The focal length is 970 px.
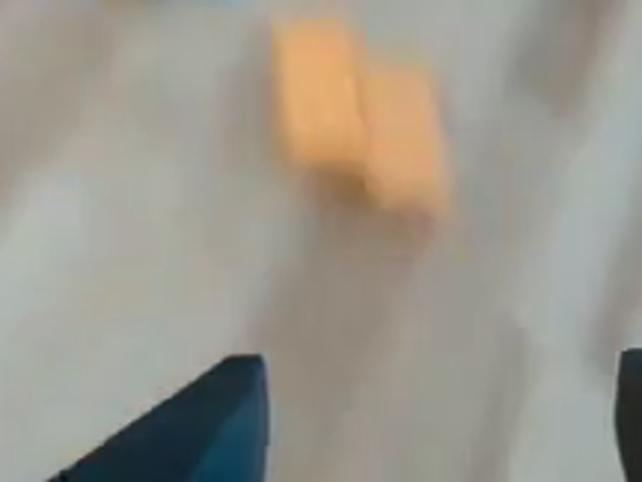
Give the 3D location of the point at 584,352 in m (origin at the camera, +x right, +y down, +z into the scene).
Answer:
(0.101, 0.043, 0.367)

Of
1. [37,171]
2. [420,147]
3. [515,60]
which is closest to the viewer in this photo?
[37,171]

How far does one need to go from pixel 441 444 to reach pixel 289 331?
0.217 ft

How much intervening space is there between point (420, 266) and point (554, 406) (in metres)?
0.072

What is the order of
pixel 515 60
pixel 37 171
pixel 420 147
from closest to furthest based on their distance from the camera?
1. pixel 37 171
2. pixel 420 147
3. pixel 515 60

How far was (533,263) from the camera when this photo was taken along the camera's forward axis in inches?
14.81

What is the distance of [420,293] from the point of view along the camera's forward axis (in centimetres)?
35.8

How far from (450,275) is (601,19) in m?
0.158

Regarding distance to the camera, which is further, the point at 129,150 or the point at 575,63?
the point at 575,63

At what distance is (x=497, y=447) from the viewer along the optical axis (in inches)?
13.51

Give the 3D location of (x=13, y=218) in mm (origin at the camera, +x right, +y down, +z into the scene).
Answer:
(-102, -7, 325)

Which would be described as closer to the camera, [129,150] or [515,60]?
[129,150]

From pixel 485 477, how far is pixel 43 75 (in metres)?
0.212

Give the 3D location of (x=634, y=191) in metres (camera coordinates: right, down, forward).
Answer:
(0.133, -0.021, 0.404)

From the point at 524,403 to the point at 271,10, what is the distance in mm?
182

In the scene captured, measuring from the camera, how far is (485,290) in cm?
36.5

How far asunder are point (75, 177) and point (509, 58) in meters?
0.191

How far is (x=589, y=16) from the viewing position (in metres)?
0.435

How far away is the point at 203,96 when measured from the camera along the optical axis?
363mm

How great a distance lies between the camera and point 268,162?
0.360 metres

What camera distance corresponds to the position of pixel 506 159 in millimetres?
391

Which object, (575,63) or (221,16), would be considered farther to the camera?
(575,63)

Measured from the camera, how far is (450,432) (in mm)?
340
